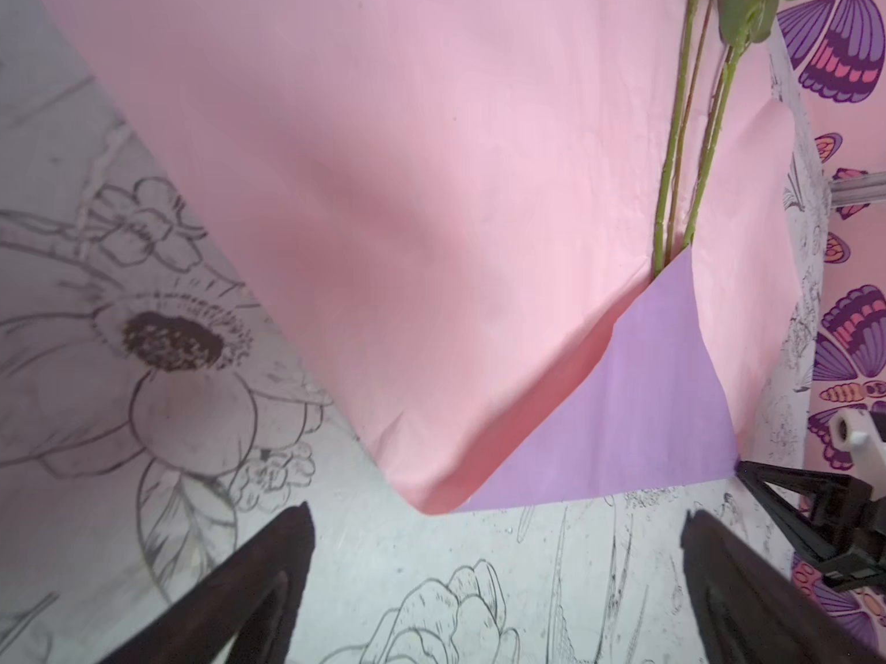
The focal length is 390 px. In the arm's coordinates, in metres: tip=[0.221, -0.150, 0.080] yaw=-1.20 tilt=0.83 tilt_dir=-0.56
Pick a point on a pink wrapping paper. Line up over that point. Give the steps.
Pink wrapping paper: pixel (407, 140)
Spot straight below the gripper: (365, 452)
Error right in the picture ≈ 0.016 m
Error up in the picture ≈ 0.114 m
Picture right, in the arm's axes = (cos(yaw), sin(yaw)) = (cos(-1.20), sin(-1.20)) = (0.362, -0.932)
Picture up, in the arm's axes = (-sin(yaw), cos(yaw)) = (0.932, 0.362)
Move = error right × picture right + error up × picture up = 0.016 × (0.362, -0.932) + 0.114 × (0.932, 0.362) = (0.112, 0.026) m
Target = tip + move = (0.221, -0.150) + (0.112, 0.026) = (0.333, -0.124) m
Distance to move = √(0.112² + 0.026²) = 0.115 m
Lined up already (within 0.02 m)? 0.115 ≥ 0.02, so no
